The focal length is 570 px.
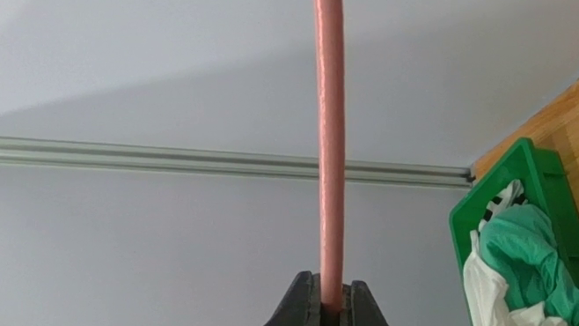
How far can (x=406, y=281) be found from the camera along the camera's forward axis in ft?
3.223

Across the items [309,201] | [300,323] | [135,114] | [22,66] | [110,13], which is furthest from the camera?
[309,201]

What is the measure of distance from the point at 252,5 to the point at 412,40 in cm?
19.7

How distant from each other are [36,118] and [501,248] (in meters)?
0.677

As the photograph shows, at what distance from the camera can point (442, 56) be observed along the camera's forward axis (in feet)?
2.403

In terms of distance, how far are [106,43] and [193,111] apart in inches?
6.92

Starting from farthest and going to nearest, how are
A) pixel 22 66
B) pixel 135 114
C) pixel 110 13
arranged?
pixel 135 114, pixel 22 66, pixel 110 13

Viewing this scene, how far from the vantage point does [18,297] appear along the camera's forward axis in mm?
842

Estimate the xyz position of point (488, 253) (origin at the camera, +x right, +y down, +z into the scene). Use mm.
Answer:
(256, 115, 699)

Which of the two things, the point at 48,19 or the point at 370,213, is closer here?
the point at 48,19

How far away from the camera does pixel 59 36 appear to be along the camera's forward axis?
0.694 meters

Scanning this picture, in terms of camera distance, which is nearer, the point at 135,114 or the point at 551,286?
the point at 551,286

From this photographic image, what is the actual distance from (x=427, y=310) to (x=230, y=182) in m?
0.411

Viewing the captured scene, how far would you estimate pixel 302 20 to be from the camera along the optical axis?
26.30 inches

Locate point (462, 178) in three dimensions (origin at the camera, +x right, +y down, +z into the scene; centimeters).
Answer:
(33.3, 3.0, 106.6)

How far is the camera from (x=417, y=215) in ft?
3.419

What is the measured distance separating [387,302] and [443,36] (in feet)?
1.564

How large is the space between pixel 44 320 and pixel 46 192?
0.200 m

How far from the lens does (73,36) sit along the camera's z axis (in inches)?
27.32

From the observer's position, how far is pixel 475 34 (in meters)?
0.690

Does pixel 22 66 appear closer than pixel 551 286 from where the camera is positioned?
No

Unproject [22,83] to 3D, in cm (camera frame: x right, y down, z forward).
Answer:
(-34.4, -10.1, 78.0)

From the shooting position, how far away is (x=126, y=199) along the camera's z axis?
0.938m
